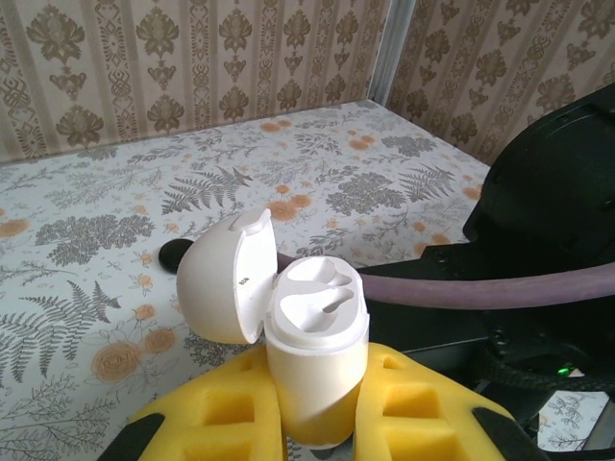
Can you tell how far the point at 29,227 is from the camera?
17.8 inches
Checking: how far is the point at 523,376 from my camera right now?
5.3 inches
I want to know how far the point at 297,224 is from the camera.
21.2 inches
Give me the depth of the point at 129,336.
14.4 inches
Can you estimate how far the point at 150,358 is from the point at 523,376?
12.7 inches
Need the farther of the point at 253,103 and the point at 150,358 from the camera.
the point at 253,103
